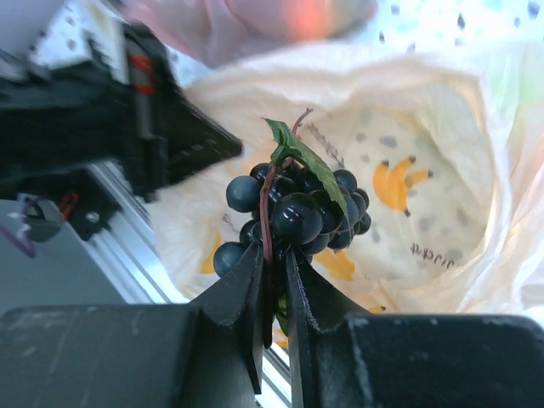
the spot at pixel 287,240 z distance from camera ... 5.2 in
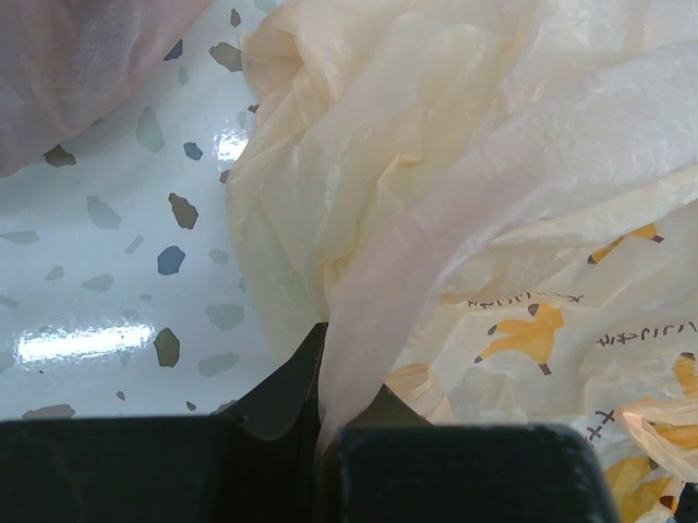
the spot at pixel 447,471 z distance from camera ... 1.3 in
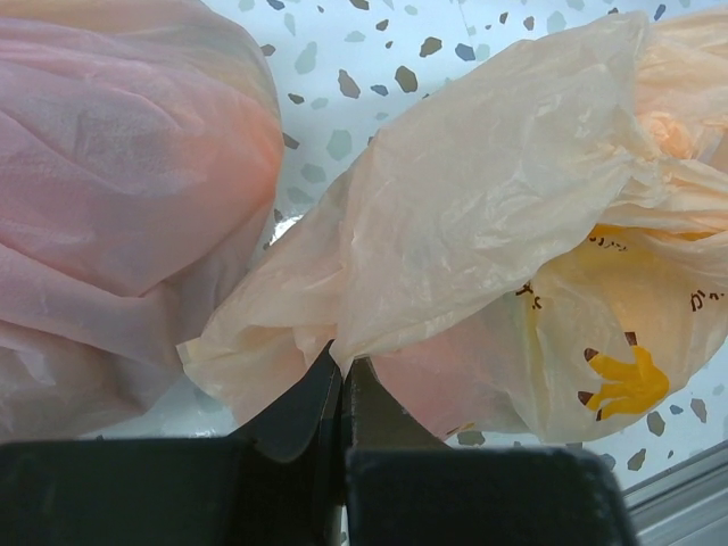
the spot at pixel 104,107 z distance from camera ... 5.3 in
